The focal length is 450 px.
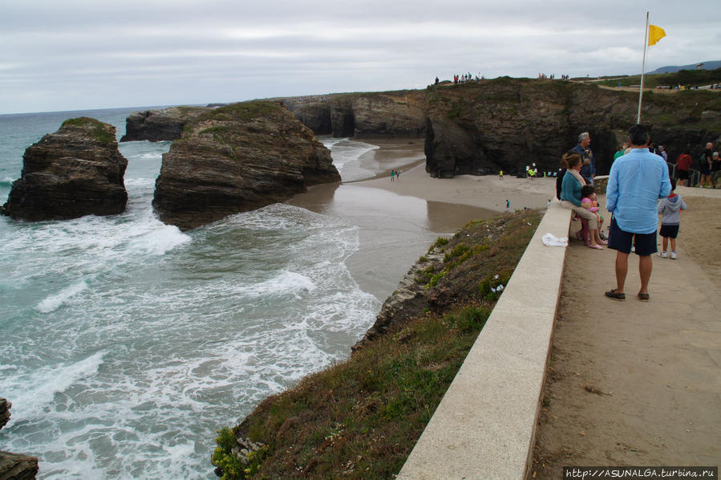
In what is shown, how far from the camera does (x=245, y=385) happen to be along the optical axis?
348 inches

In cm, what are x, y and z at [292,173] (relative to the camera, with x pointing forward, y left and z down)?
(2927, 441, -428)

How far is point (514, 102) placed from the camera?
114 feet

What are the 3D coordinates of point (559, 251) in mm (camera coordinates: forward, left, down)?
(6191, -2724, 159)

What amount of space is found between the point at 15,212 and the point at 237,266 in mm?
18494

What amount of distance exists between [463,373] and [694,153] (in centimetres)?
3009

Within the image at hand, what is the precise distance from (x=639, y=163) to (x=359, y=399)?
4.07 m

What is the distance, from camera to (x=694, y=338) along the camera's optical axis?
4.42 m

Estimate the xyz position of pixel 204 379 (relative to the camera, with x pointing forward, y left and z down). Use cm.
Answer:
(920, 316, 283)

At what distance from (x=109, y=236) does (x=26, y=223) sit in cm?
722

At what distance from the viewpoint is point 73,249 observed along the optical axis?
19.9 m

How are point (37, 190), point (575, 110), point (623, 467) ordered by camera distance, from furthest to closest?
point (575, 110), point (37, 190), point (623, 467)

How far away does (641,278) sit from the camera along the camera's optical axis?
17.3ft

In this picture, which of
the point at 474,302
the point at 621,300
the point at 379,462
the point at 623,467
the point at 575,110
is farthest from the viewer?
the point at 575,110

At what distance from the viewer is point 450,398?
10.6 feet

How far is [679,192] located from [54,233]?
26.6 m

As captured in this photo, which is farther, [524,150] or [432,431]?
[524,150]

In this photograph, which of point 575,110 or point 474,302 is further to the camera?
point 575,110

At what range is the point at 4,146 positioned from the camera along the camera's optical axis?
240ft

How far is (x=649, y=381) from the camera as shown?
3764 mm

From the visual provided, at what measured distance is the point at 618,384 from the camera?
3.77 metres

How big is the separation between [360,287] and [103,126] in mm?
23395

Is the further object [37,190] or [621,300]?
[37,190]
